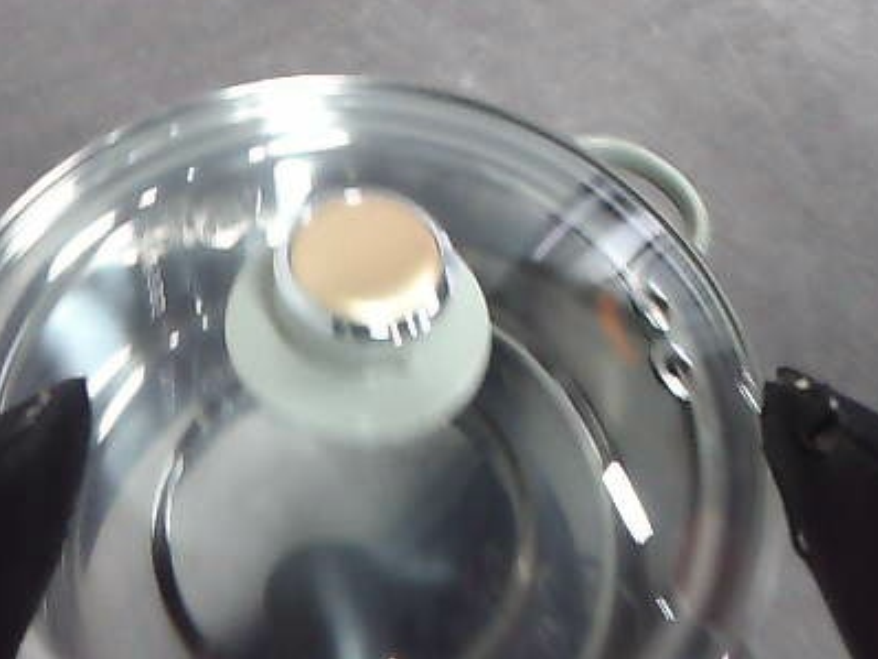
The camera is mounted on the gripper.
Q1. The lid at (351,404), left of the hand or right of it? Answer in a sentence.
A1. To line up with the lid at (351,404), the gripper must shift left.

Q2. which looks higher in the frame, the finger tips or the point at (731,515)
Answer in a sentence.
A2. In the frame, the finger tips appear higher than the point at (731,515).

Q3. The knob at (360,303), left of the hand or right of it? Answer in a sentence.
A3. To line up with the knob at (360,303), the gripper must shift left.

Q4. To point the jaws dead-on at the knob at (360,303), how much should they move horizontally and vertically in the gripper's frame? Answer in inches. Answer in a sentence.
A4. In the gripper frame, pointing the fingers straight at the knob at (360,303) calls for a shift of 0.7 in left and 1.4 in down.

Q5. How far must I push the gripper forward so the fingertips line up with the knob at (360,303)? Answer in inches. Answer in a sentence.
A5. Only counting the approach direction, the knob at (360,303) is forward of the fingertip plane by 4.2 in.

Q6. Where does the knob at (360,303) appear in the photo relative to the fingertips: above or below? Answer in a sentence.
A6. The knob at (360,303) appears above the fingertips in the photo.

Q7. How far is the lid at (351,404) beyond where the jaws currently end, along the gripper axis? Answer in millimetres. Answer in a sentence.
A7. The approach-axis offset between the TCP and the lid at (351,404) is 105 mm.

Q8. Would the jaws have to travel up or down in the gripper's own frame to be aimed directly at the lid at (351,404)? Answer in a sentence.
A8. In the gripper's own frame, the vertical direction toward the lid at (351,404) is down.

